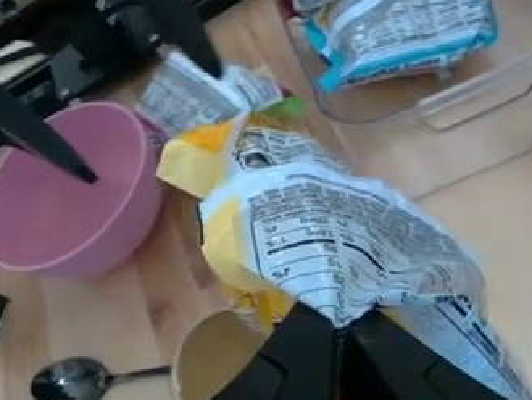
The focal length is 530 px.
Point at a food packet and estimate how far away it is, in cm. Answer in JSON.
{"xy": [399, 29], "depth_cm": 37.9}
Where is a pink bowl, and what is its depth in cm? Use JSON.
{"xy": [65, 228], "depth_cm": 44.3}
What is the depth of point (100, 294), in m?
0.423
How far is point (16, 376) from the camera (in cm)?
41.1
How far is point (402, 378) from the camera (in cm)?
6.8
